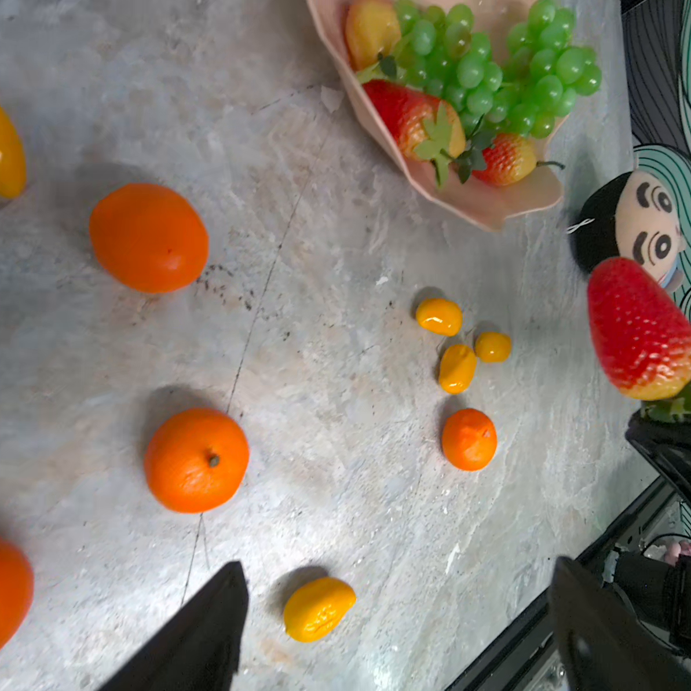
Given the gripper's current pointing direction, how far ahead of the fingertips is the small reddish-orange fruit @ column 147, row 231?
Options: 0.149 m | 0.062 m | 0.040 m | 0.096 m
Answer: 0.096 m
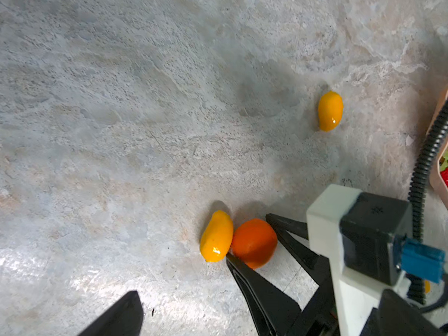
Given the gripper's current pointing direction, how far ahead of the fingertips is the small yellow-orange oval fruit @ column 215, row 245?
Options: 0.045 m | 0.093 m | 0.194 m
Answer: 0.093 m
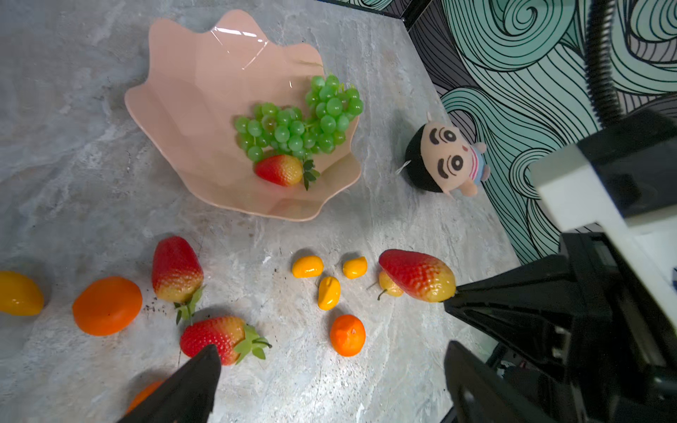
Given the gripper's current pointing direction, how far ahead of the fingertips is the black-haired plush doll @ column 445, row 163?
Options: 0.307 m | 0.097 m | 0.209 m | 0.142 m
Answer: 0.307 m
